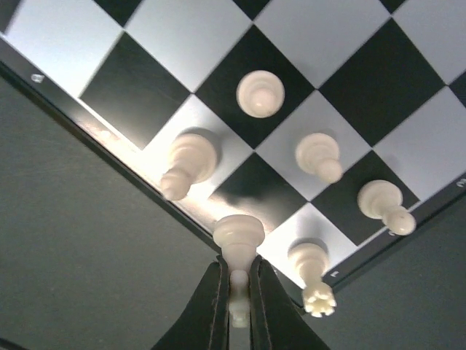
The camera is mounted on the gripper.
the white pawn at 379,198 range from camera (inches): 4.2
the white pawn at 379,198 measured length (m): 0.023
